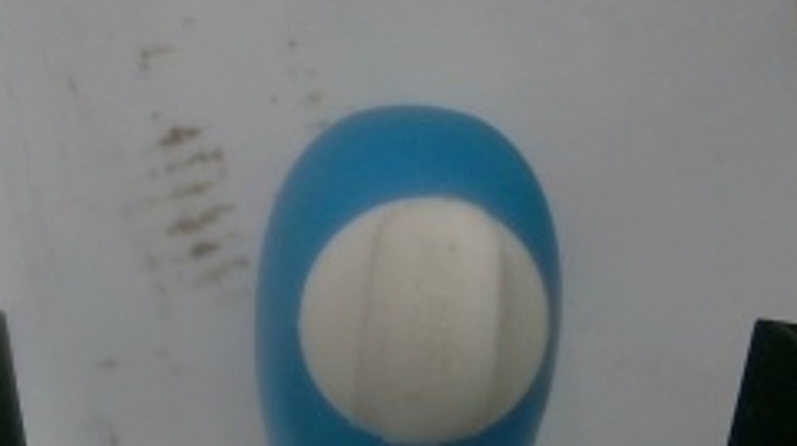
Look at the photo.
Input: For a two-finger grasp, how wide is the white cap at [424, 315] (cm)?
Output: 3.3 cm
